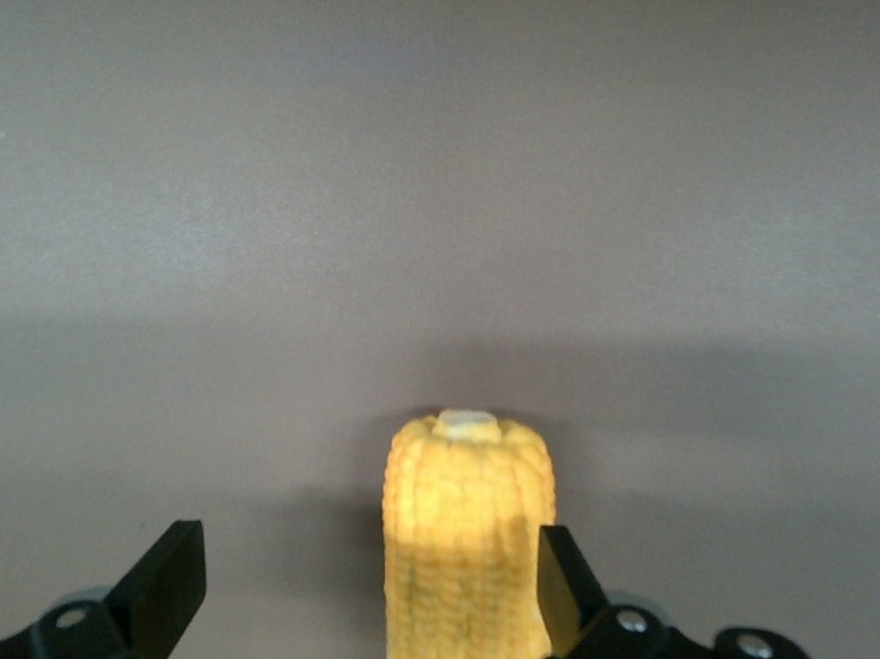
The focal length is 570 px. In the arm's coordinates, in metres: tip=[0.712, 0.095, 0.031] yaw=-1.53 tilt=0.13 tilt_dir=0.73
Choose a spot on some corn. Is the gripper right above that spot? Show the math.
Corn: at (469, 543)
Going straight down, the gripper lands at: (376, 536)
Gap right in the picture ≈ 0.026 m
Gap up in the picture ≈ 0.003 m
Picture right, in the arm's axes = (cos(yaw), sin(yaw)) = (cos(-1.53), sin(-1.53)) = (0.041, -0.999)
Picture up, in the arm's axes = (-sin(yaw), cos(yaw)) = (0.999, 0.041)
Move = gap right × picture right + gap up × picture up = 0.026 × (0.041, -0.999) + 0.003 × (0.999, 0.041) = (0.004, -0.026) m
New position = tip + move = (0.712, 0.095) + (0.004, -0.026) = (0.716, 0.069) m
Length of the move = √(0.004² + (-0.026)²) = 0.026 m
Lined up (within 0.02 m)? 0.026 ≥ 0.02, so no
